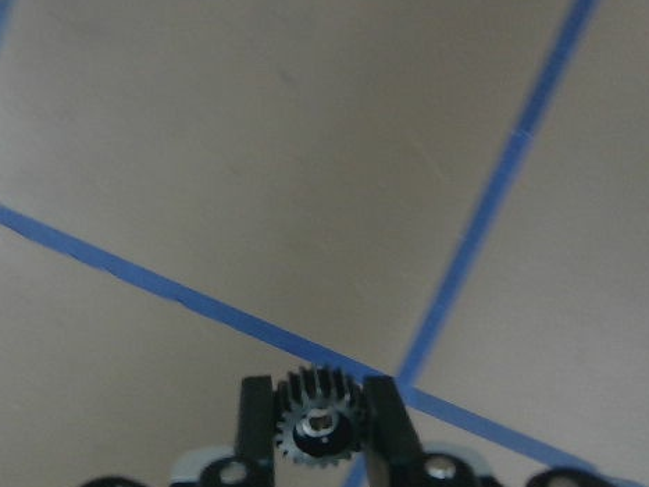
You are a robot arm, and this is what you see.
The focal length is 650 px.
- Judging by the image, how wide do you think the small dark toothed bearing gear located at x=320, y=415 is? No need to be exact.
- 2 cm
